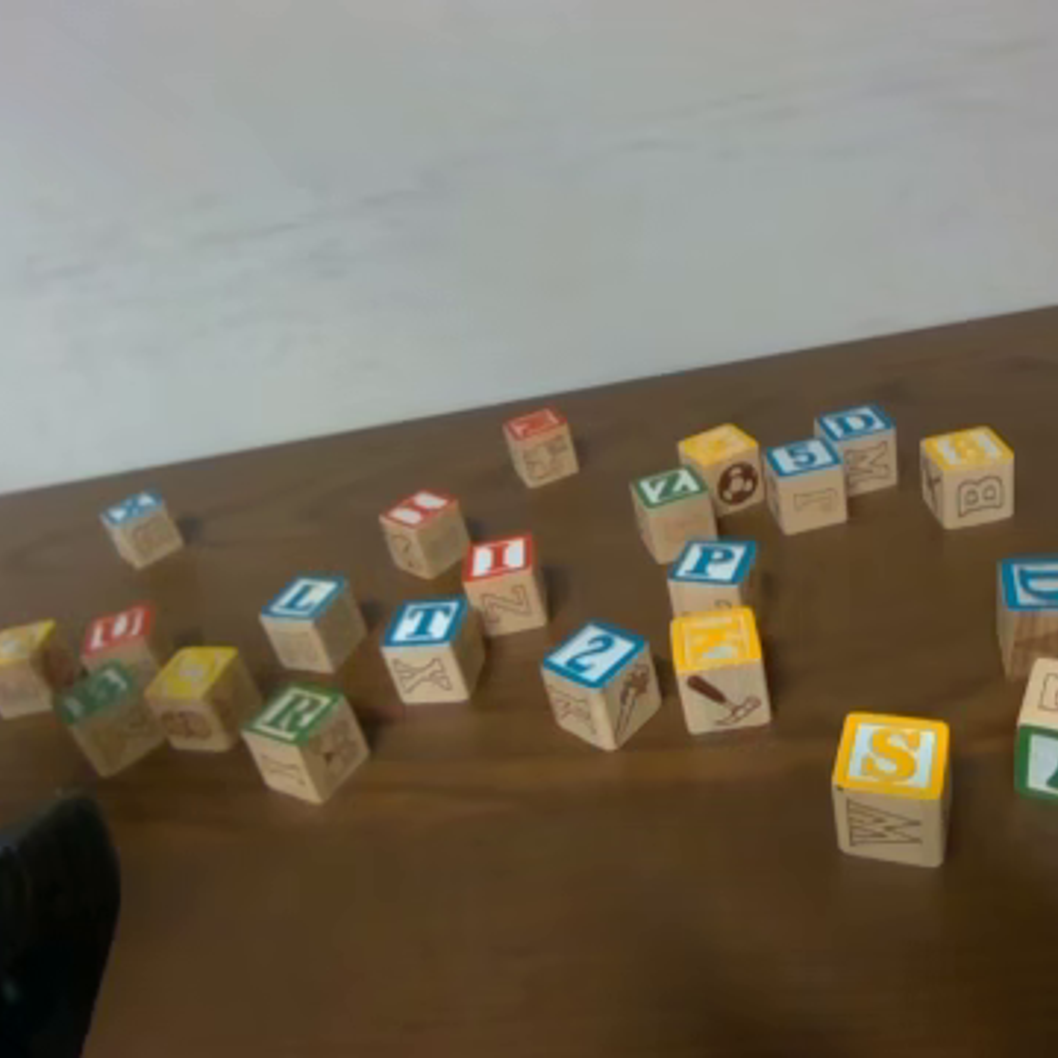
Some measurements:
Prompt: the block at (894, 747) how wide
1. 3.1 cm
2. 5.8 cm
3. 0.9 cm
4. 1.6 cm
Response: 1

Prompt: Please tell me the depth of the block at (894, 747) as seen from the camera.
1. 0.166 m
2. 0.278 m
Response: 2

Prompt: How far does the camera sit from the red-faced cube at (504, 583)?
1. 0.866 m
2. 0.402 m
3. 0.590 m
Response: 2

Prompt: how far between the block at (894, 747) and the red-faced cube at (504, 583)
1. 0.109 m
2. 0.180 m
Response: 2

